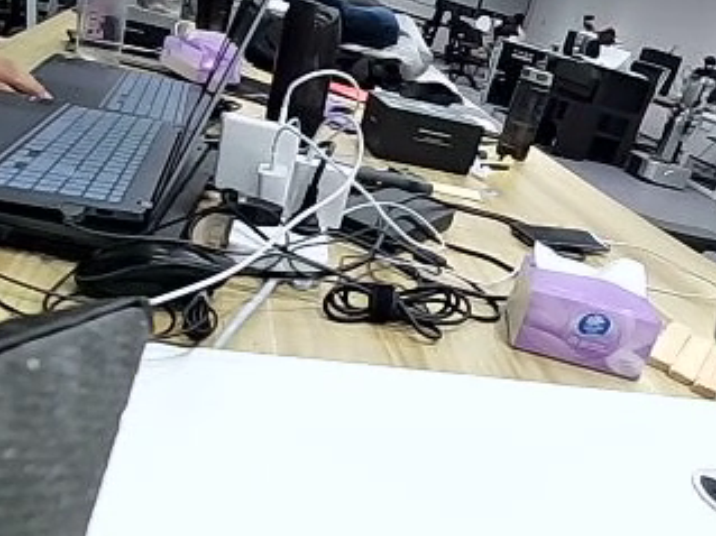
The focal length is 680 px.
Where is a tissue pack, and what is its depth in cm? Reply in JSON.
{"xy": [571, 312], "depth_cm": 61.4}
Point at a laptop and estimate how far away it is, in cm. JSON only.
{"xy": [104, 155], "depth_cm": 69.9}
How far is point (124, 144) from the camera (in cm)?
74.9
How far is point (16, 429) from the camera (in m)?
0.07
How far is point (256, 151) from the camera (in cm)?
70.5
